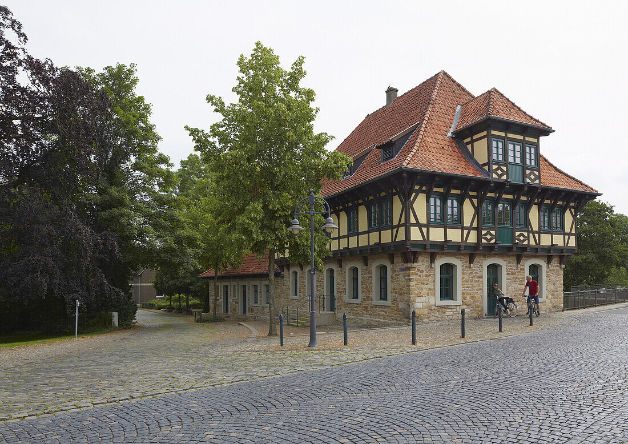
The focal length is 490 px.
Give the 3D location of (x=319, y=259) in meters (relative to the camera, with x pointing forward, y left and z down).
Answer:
(18.91, -0.21, 1.48)

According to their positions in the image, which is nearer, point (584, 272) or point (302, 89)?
point (302, 89)

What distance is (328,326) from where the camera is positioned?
896 inches

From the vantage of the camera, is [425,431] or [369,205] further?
[369,205]

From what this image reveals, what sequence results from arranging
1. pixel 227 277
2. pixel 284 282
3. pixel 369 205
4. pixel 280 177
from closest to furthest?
pixel 280 177 → pixel 369 205 → pixel 284 282 → pixel 227 277

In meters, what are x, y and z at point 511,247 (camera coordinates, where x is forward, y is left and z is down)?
(21.55, -8.78, 1.15)

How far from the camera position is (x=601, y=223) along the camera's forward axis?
1495 inches

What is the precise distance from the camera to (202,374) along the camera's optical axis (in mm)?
9930

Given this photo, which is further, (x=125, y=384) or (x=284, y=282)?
(x=284, y=282)

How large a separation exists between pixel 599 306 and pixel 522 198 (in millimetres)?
8905

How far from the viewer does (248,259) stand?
114ft

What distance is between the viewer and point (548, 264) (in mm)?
23375

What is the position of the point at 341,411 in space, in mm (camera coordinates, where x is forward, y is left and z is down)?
(6664, -372, 2597)

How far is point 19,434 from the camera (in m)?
6.15

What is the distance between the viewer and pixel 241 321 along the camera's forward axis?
101 ft

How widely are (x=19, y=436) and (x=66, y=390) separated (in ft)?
9.14

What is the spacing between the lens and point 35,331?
82.9 ft

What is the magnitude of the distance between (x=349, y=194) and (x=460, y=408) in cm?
1686

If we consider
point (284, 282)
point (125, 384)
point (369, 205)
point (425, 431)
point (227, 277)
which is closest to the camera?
point (425, 431)

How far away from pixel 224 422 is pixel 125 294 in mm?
20509

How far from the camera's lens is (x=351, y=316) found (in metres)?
23.3

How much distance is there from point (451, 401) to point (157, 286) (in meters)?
43.4

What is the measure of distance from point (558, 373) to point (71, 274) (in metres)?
18.6
